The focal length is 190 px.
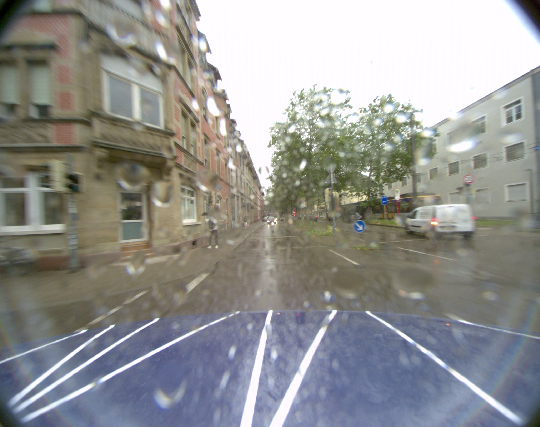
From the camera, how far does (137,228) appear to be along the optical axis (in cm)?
750

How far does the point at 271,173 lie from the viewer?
3037cm

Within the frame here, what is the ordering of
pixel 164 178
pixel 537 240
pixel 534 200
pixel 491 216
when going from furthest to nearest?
pixel 491 216 → pixel 534 200 → pixel 537 240 → pixel 164 178

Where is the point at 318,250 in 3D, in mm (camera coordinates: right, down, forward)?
(2280, 1689, 9116)

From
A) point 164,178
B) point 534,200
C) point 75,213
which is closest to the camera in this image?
point 75,213

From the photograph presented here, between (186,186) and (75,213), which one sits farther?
(186,186)

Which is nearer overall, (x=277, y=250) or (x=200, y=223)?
(x=277, y=250)

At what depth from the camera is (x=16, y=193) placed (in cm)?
598

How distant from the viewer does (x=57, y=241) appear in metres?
5.87

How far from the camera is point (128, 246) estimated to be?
7.24m

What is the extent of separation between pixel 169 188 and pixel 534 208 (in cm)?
2898

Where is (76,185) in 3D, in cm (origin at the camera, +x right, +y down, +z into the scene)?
(-560, -88, 544)

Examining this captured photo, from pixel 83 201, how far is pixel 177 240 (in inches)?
126

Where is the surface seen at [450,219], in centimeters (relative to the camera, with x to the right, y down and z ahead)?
(841, 17, 890)

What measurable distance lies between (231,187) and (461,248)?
57.0 ft

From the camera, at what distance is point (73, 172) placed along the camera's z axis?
231 inches

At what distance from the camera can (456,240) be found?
29.0 ft

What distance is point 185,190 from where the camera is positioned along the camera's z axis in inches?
372

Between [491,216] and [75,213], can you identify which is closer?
[75,213]

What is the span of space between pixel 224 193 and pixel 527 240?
59.1ft

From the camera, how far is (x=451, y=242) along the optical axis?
29.4 ft

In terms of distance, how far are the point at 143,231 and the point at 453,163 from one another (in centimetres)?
3370

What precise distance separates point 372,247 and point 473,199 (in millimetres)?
23140
